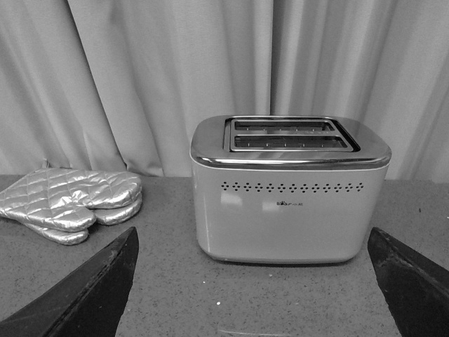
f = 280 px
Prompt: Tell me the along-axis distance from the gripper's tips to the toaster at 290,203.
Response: About 20.3 cm

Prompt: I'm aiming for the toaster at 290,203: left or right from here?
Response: Right

